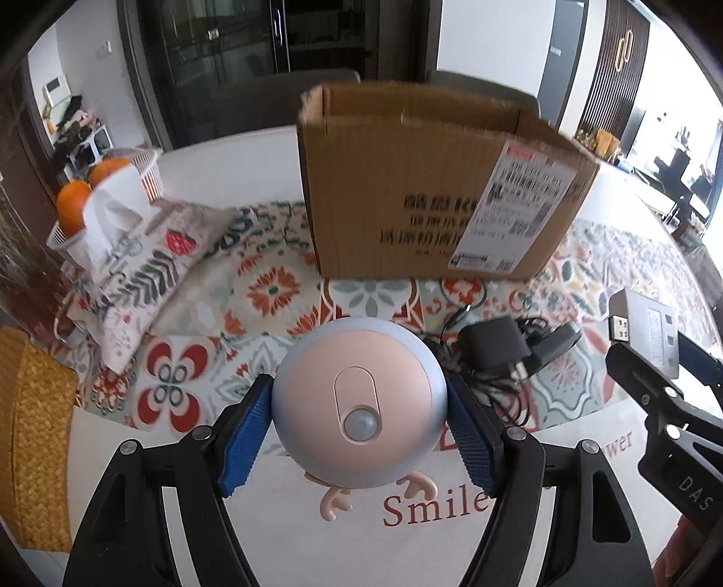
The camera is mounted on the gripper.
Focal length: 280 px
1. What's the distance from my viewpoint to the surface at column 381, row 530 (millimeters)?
I'd estimate 152 millimeters.
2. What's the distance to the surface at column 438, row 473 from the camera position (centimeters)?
It's about 17.5 centimeters away.
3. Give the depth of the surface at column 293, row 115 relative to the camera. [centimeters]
It's roughly 52.0 centimeters from the lens.
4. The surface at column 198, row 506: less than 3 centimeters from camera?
No
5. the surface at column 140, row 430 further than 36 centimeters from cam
No
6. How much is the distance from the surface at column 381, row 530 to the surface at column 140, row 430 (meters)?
It's about 0.227 meters.
